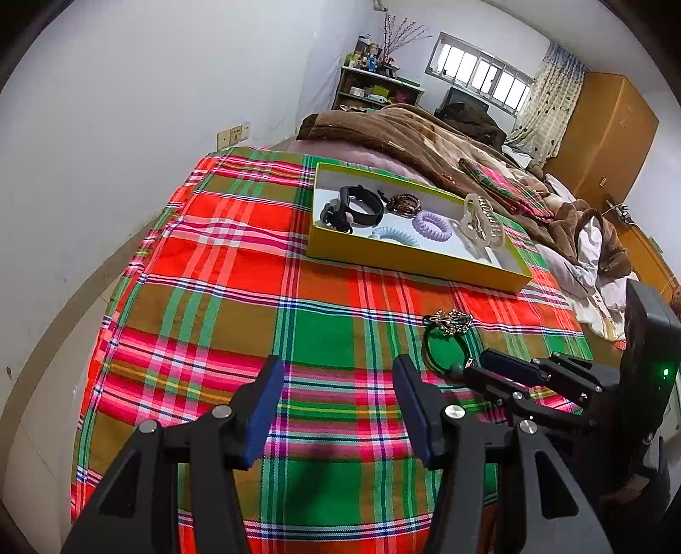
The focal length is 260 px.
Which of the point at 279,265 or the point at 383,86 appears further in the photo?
the point at 383,86

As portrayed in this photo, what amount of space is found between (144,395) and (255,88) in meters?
1.384

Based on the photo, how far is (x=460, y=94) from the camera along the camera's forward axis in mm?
1766

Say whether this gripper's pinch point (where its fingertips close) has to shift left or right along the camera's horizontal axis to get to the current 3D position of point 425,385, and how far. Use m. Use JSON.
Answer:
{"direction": "right", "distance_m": 0.034}

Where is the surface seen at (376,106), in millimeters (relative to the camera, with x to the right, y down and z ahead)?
(367, -1683, 1903)

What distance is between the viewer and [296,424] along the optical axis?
0.463 feet

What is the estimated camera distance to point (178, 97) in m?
0.599

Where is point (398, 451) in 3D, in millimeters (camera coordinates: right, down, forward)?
(39, 100, 139)

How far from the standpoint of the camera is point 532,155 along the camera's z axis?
5.949ft

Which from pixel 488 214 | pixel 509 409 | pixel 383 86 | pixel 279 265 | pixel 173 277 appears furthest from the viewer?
pixel 383 86

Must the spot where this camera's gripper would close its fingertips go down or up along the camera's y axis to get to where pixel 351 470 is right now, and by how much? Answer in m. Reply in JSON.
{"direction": "down", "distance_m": 0.069}

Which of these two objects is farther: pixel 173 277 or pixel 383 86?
pixel 383 86

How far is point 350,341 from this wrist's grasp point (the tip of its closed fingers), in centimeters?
6.0

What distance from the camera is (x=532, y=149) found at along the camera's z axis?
180.2 cm

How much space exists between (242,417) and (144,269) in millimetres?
180

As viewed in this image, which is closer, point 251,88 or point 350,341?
point 350,341

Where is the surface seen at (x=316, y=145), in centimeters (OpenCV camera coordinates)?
(-4.2, -32.1, 50.6)

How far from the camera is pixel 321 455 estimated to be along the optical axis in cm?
13.0

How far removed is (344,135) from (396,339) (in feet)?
1.569

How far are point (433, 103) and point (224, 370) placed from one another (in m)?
2.838

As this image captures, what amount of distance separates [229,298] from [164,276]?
2.44 inches

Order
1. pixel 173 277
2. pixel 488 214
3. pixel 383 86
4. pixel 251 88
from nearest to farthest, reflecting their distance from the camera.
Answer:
pixel 173 277
pixel 488 214
pixel 251 88
pixel 383 86

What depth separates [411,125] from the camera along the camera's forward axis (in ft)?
2.436

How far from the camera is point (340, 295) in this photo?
216mm

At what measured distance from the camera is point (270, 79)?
1009 mm

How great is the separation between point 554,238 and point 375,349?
2.937ft

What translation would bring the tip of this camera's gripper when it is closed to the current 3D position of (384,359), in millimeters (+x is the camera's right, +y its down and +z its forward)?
(35, 14, 56)
